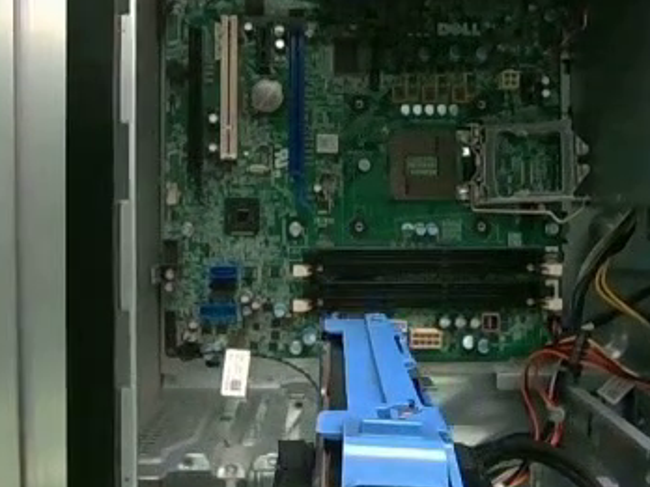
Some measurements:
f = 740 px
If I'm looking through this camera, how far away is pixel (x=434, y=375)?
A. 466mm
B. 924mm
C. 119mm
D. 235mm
A
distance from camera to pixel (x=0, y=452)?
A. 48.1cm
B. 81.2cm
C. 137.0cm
A
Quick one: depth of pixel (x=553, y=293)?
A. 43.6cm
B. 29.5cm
A
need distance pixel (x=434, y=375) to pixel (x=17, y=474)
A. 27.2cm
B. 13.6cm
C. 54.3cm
A
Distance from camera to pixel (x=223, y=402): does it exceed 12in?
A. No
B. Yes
B
